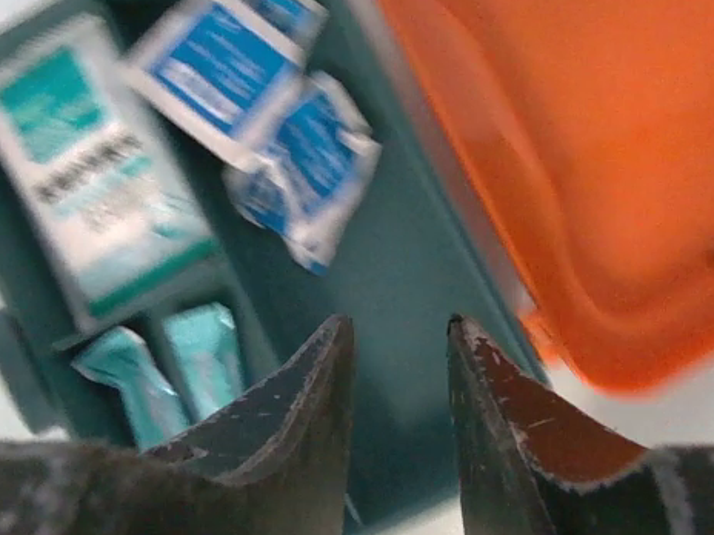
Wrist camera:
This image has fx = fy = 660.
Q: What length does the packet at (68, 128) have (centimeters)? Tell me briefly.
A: About 10 cm.
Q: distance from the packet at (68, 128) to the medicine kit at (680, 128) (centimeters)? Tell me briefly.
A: It comes to 23 cm.
